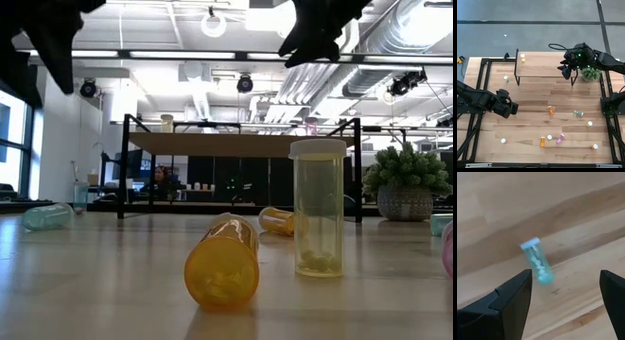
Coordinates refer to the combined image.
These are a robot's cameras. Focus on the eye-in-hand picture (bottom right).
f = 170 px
do i go right to grab the green medicine bottle located at (536,260)? Answer: No.
